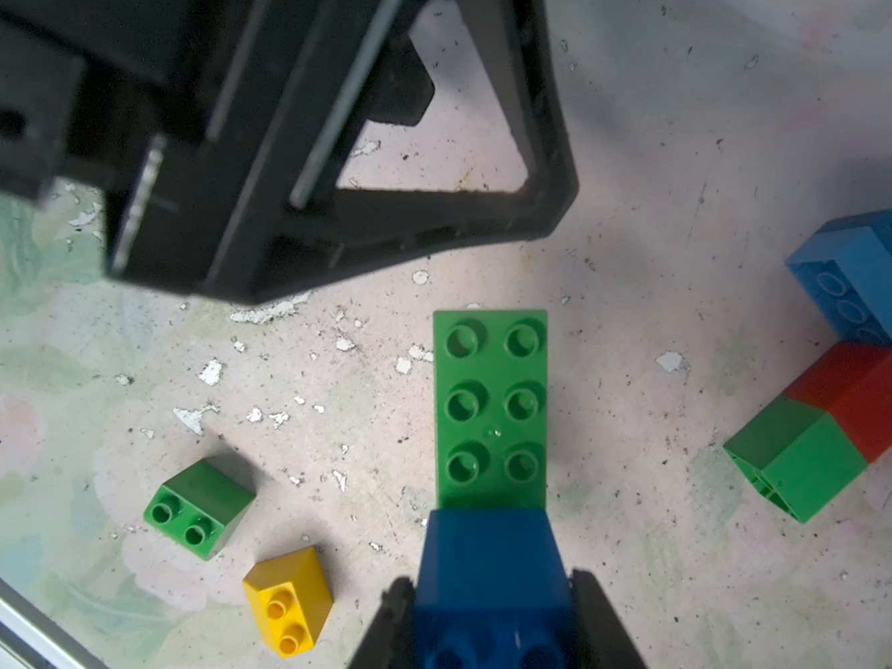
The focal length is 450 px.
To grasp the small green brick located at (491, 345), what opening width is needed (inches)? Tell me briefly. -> 1.1 inches
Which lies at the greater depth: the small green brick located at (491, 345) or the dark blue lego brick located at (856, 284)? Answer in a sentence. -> The farther one is the dark blue lego brick.
